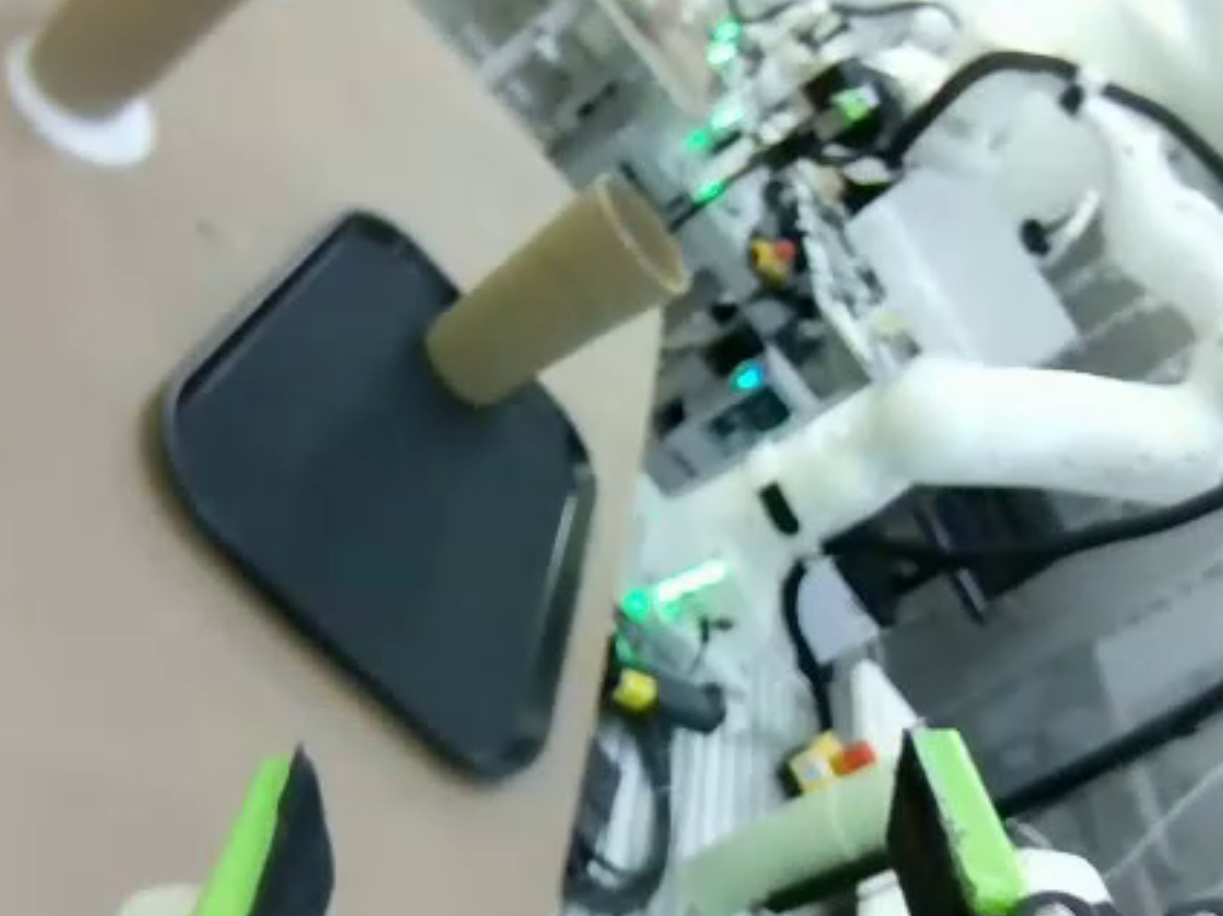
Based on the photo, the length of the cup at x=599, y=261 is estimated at 17.3cm.
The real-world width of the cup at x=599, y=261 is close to 6.9cm.
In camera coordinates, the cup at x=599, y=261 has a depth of 60.7cm.
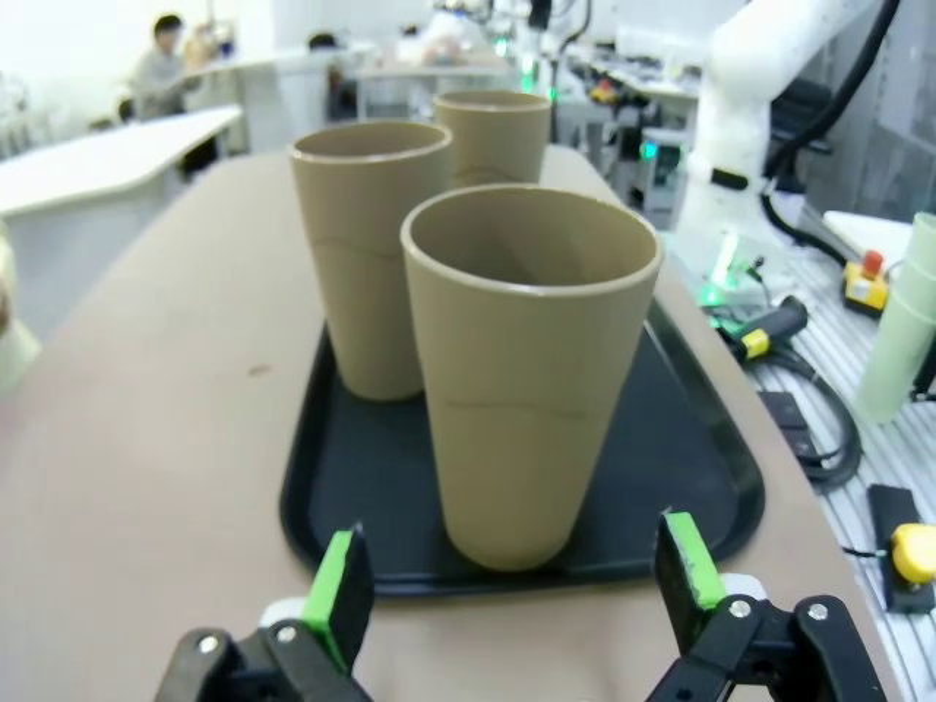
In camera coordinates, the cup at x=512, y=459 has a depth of 18.6cm.
